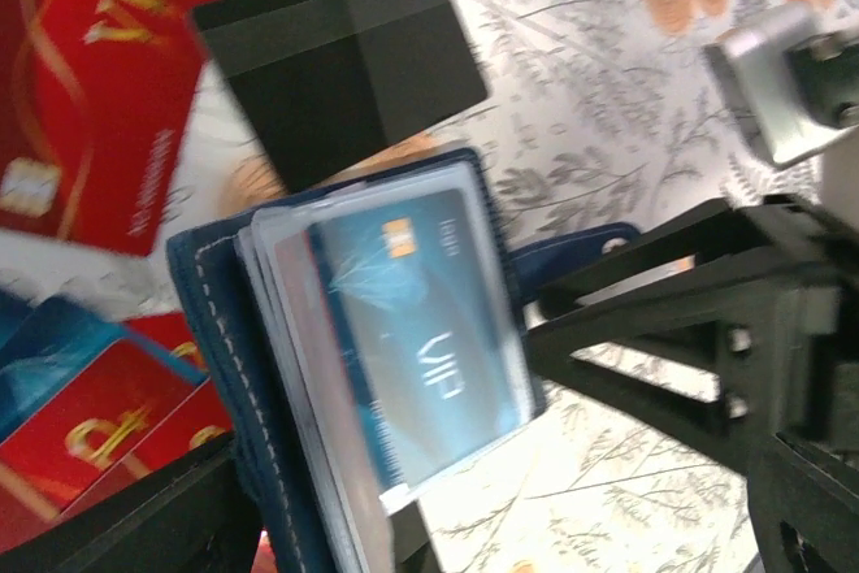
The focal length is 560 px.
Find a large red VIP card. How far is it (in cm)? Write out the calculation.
Position in the image: (8, 502)
Edges: (22, 425), (82, 493)
Apparent size = √((82 − 22)² + (493 − 425)²) = 91 px
Real size ≈ 2.0 cm
Depth = focal length × real size / apparent size = 560 × 2.0 / 91 = 12.3 cm
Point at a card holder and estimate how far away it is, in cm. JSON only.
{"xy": [207, 270], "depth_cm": 8.2}
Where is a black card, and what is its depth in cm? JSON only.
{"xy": [337, 46], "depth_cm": 16.9}
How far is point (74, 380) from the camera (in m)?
0.129
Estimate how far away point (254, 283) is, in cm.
8.6
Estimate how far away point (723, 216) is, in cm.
19.8
